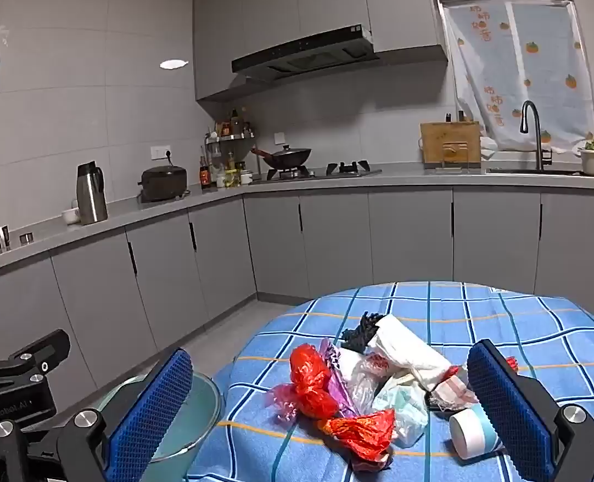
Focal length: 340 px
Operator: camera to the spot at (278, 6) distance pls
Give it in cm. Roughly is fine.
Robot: 185 cm
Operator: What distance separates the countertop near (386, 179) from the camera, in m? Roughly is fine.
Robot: 1.59 m
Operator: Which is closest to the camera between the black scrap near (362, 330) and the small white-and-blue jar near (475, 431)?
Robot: the small white-and-blue jar
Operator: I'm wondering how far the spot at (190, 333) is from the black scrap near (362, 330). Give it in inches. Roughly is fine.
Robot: 60 in
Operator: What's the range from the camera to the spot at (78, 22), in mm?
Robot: 1446 mm
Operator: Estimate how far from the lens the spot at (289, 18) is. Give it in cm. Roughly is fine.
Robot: 185 cm
